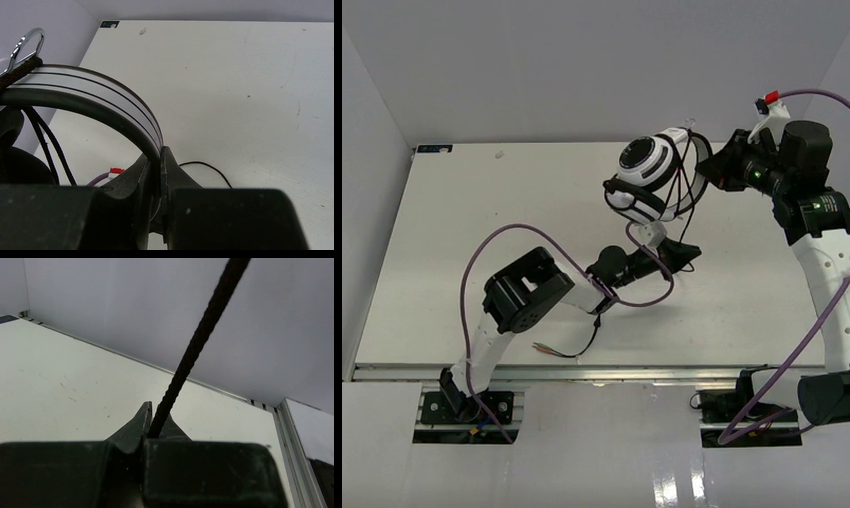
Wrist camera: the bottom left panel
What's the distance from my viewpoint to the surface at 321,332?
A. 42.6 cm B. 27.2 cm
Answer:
A
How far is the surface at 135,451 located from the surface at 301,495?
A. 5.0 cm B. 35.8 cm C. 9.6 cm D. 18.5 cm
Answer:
B
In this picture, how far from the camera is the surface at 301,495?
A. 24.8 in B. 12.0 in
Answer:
B
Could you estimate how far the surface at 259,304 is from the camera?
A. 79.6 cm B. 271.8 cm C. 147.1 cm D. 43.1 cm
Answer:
D
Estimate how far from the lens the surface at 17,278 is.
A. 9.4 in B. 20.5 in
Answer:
B
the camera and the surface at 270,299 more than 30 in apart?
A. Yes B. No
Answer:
B
